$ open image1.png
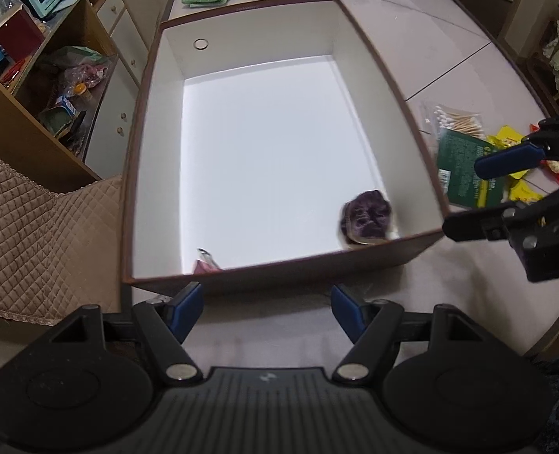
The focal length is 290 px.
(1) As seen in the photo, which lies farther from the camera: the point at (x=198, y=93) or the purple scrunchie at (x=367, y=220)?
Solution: the point at (x=198, y=93)
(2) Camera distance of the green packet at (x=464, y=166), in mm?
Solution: approximately 302 mm
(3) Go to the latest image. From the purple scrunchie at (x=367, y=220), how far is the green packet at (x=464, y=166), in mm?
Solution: approximately 160 mm
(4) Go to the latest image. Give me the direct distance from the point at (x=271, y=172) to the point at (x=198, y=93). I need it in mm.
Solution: approximately 185 mm
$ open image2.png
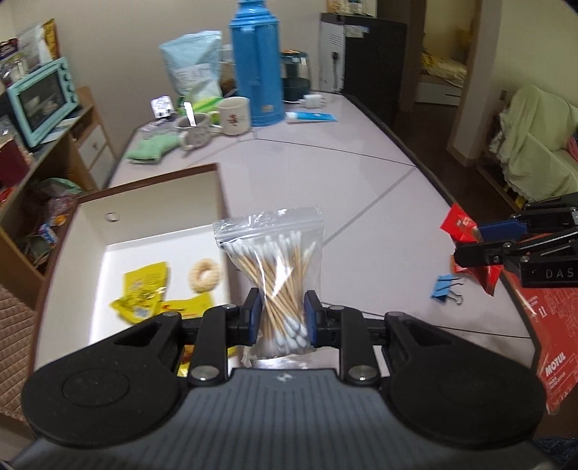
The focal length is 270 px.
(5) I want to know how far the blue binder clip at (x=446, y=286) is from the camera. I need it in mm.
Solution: approximately 328 mm
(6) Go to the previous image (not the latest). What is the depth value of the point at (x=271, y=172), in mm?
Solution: approximately 341 mm
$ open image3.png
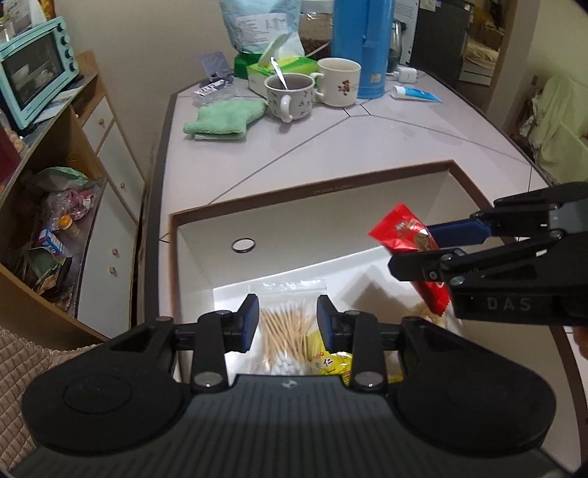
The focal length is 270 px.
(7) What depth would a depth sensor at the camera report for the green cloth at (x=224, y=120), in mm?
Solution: approximately 423 mm
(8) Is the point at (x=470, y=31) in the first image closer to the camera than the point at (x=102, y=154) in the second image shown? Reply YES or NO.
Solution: YES
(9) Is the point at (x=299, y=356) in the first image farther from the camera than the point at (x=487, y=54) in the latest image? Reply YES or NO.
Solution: NO
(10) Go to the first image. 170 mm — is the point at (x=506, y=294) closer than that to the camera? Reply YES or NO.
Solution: NO
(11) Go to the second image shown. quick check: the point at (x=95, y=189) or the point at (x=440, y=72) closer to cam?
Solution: the point at (x=95, y=189)
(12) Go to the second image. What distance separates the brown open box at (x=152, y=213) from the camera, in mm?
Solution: approximately 394 mm
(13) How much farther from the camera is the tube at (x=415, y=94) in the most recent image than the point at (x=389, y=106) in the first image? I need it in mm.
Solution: 257 mm
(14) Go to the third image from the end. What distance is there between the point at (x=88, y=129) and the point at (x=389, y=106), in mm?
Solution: approximately 950 mm
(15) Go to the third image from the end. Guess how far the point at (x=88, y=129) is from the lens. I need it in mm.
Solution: approximately 797 mm
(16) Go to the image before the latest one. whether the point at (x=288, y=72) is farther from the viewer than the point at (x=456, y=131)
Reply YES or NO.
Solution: NO
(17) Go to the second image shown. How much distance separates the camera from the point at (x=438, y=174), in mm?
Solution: approximately 1777 mm
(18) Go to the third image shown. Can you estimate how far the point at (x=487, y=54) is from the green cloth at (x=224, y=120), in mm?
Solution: approximately 3851 mm
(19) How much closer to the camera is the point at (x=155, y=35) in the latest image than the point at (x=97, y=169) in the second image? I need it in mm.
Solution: 334 mm
